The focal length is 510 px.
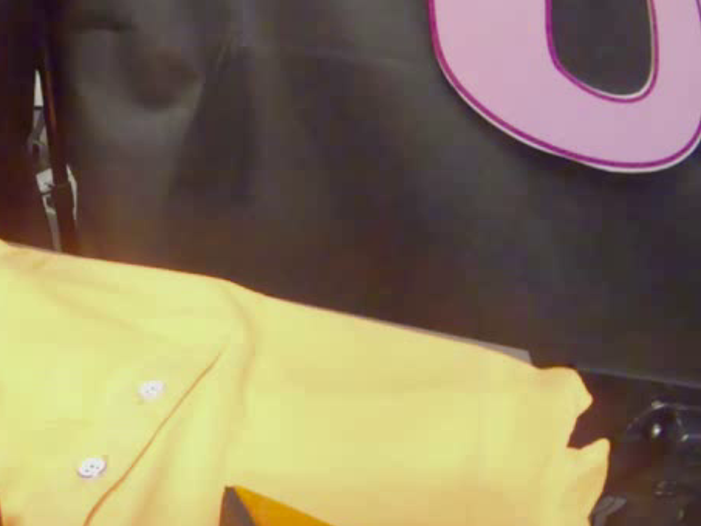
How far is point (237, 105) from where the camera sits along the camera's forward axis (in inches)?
16.21

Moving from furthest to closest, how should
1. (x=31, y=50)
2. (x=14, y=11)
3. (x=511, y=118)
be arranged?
(x=511, y=118), (x=31, y=50), (x=14, y=11)

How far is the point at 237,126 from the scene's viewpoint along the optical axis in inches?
16.67

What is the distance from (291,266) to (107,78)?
0.863ft

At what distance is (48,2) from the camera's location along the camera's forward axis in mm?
297

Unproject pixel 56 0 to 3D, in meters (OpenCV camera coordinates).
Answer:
(-0.198, -0.248, 0.303)

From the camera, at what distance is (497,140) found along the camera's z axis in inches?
15.89

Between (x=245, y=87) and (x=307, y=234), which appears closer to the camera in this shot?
(x=245, y=87)

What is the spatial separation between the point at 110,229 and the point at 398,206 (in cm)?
27.6

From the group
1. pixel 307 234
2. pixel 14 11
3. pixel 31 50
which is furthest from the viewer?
pixel 307 234

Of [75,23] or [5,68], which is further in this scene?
[75,23]

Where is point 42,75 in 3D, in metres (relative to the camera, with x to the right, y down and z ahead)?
(-0.235, -0.190, 0.340)

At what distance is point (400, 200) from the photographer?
1.466 feet

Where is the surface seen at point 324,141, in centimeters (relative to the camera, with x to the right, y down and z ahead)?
(-1.7, -11.8, 43.0)

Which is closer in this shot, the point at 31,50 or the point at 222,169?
the point at 31,50

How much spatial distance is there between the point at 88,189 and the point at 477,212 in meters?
0.35

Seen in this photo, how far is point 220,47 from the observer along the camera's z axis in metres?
0.38

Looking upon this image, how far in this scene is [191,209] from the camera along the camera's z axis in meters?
0.46

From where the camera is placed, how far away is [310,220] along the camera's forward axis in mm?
469

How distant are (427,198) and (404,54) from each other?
5.41 inches

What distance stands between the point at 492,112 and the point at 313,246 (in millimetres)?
221

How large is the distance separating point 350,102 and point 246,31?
0.347 feet

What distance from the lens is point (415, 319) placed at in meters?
0.50
